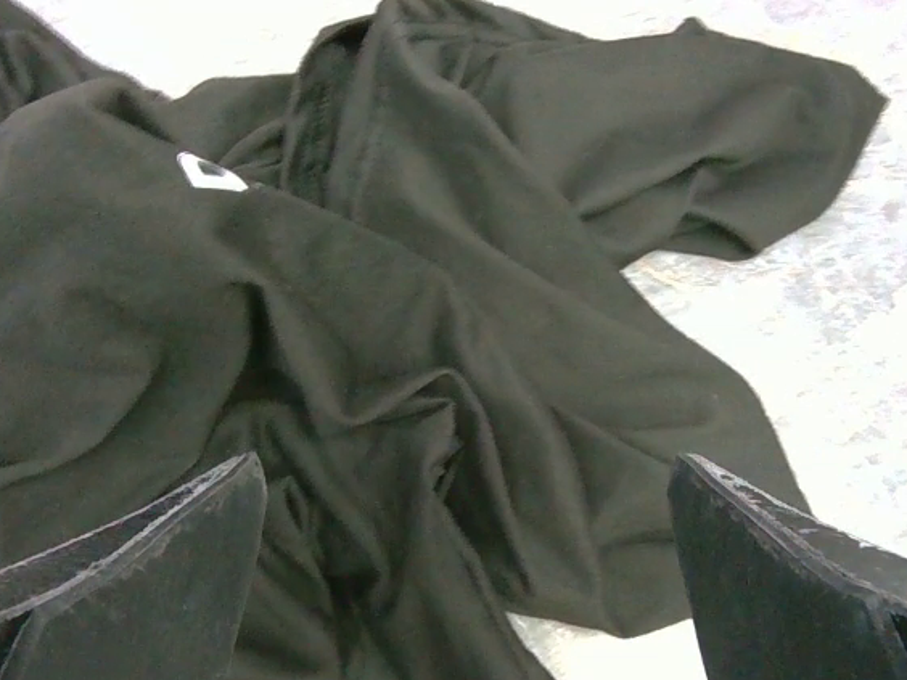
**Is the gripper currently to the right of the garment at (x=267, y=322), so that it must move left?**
yep

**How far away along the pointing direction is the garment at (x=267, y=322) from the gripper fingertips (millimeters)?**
42 millimeters

